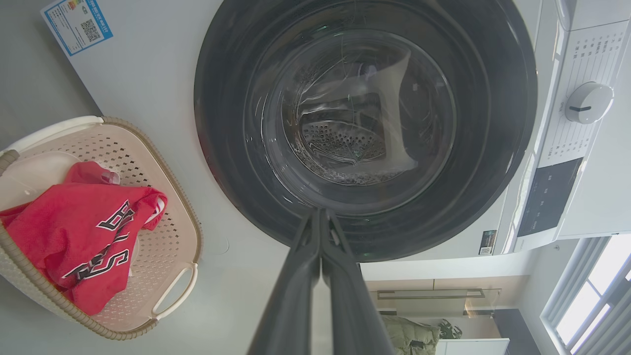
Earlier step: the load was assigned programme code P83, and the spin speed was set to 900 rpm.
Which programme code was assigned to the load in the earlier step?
Programme code P83.
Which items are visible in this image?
A front-loading laundry machine, a beige basket, a red garment, a dark gripper and a window are visible.
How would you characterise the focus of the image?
The scene is slightly hazy, and the gripper in the foreground is blurred.
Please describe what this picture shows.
The picture shows a dark gripper in front of a white front-loading laundry machine with a round dark-rimmed door, beside a beige basket holding a red garment.
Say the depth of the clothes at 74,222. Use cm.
30.0 cm
